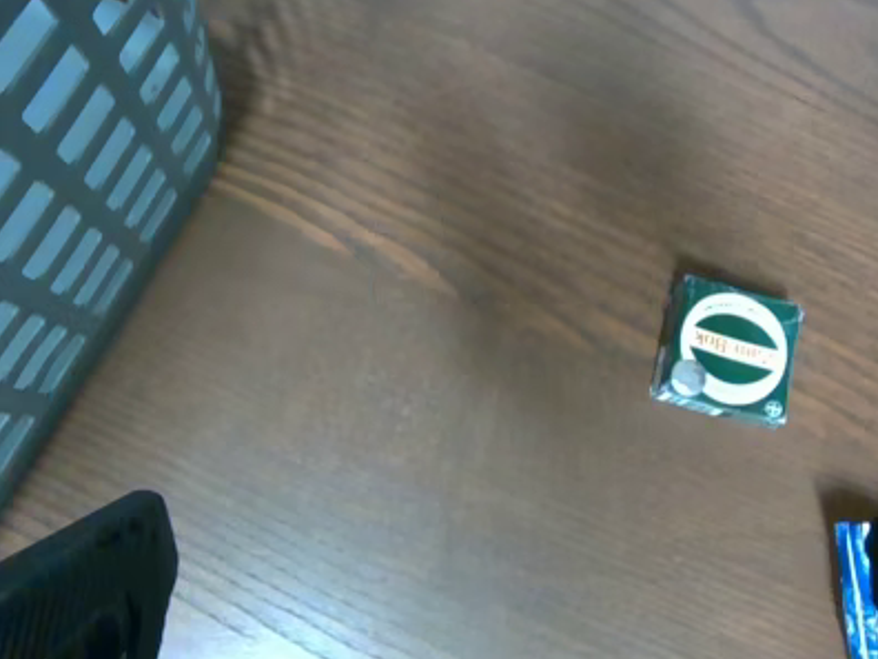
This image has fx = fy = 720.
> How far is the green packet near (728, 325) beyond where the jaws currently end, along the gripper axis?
242mm.
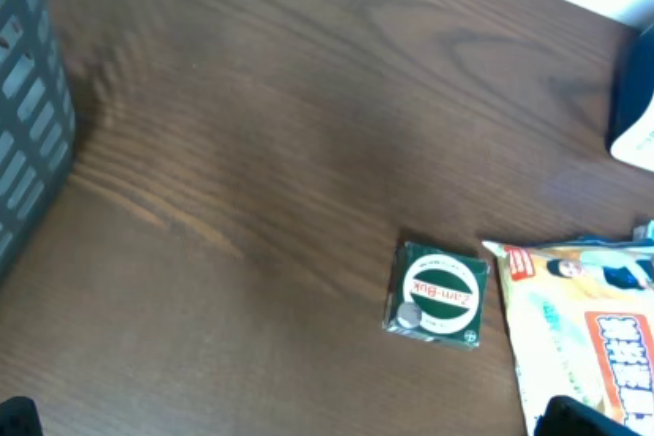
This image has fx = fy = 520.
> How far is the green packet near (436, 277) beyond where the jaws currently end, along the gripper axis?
243mm.
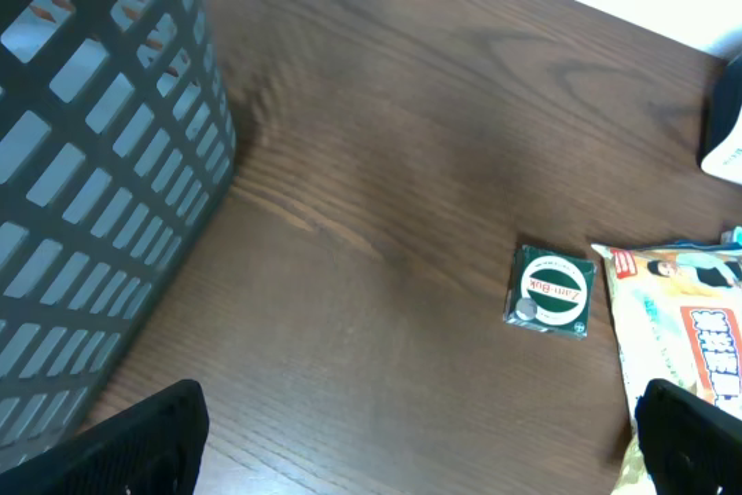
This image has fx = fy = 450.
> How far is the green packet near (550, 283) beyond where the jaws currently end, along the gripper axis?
238mm.
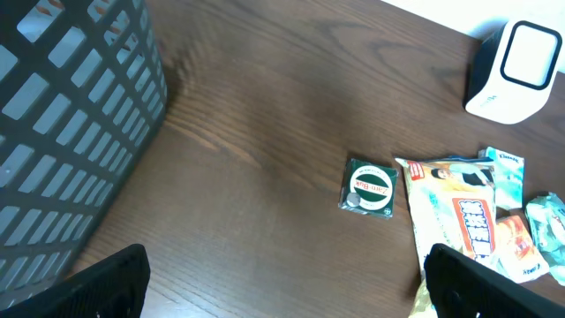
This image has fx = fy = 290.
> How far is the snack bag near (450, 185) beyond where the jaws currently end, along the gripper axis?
220mm.
